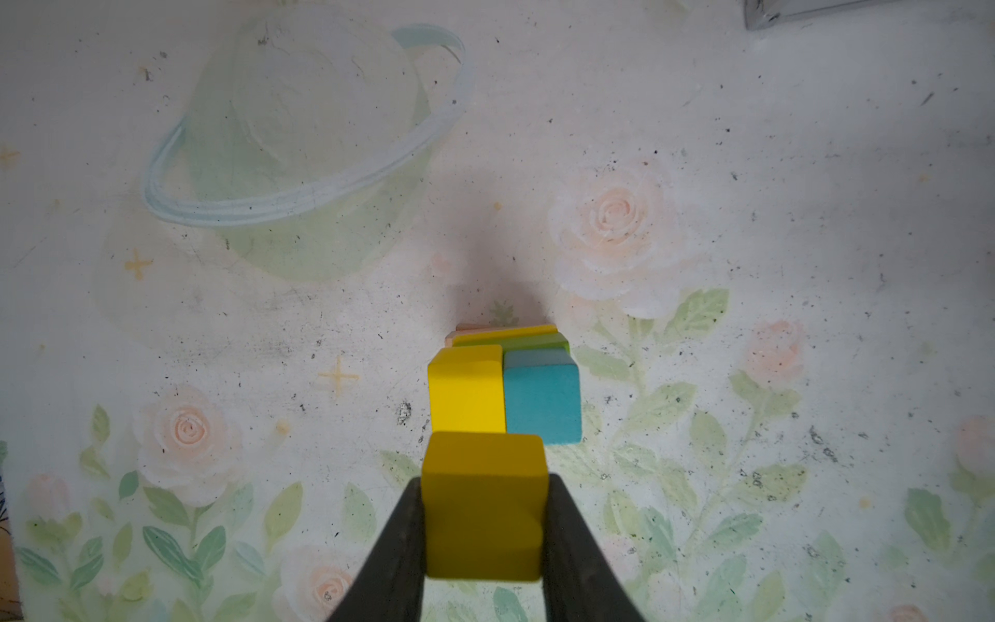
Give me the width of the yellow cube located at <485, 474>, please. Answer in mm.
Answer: 28mm.
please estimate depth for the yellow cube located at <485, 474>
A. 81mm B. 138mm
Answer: A
